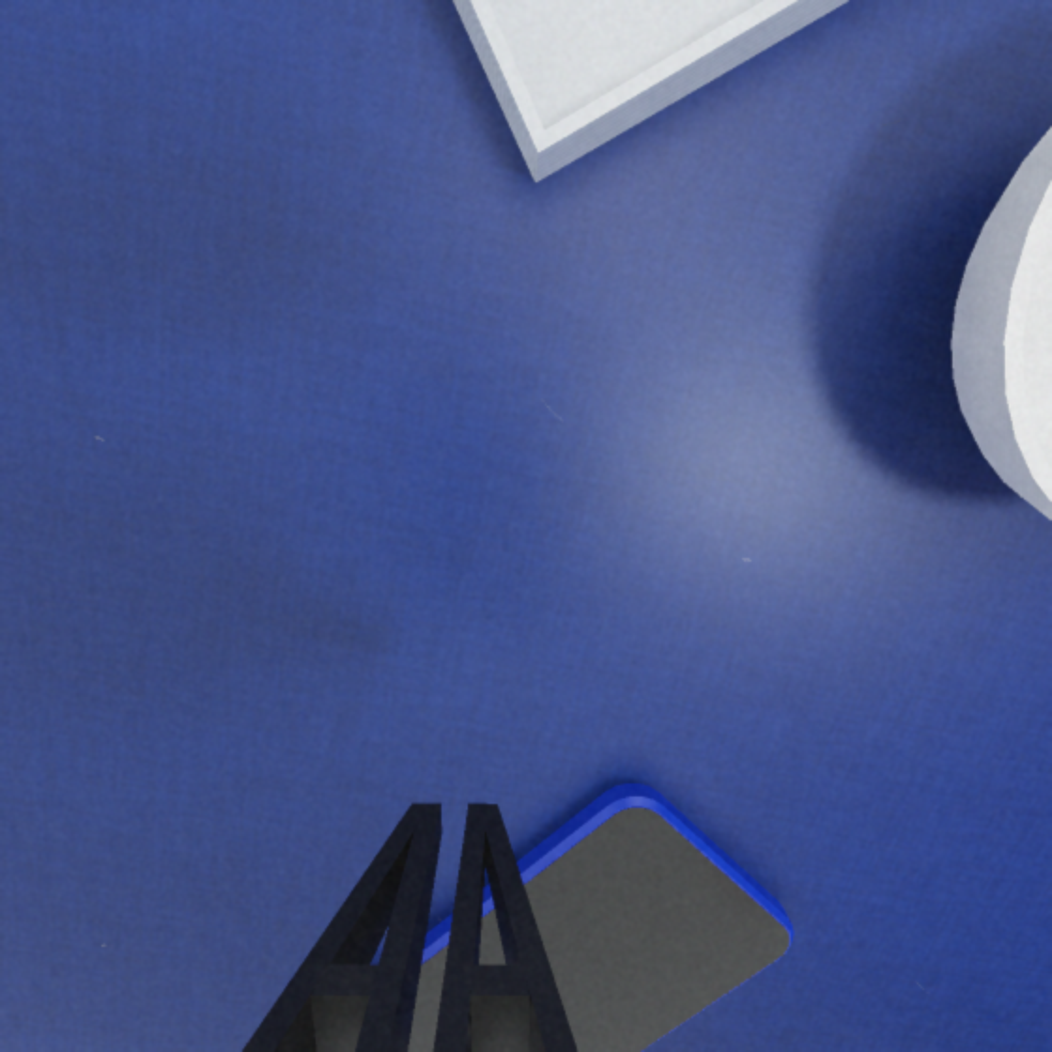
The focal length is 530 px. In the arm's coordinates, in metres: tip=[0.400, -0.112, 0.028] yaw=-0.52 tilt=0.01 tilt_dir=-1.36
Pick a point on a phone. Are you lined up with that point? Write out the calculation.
Phone: pixel (628, 923)
Going straight down, the gripper lands at: (477, 660)
Offset right in the image ≈ 0.044 m
Offset up in the image ≈ -0.079 m
Image right, in the arm's axes = (cos(yaw), sin(yaw)) = (cos(-0.52), sin(-0.52)) = (0.868, -0.497)
Image up, in the arm's axes = (-sin(yaw), cos(yaw)) = (0.497, 0.868)
Move = offset right × image right + offset up × image up = 0.044 × (0.868, -0.497) + (-0.079) × (0.497, 0.868) = (-0.001, -0.090) m
New position = tip + move = (0.400, -0.112) + (-0.001, -0.090) = (0.399, -0.202) m
Distance to move = √((-0.001)² + (-0.090)²) = 0.090 m
Lined up (within 0.02 m)? 0.090 ≥ 0.02, so no
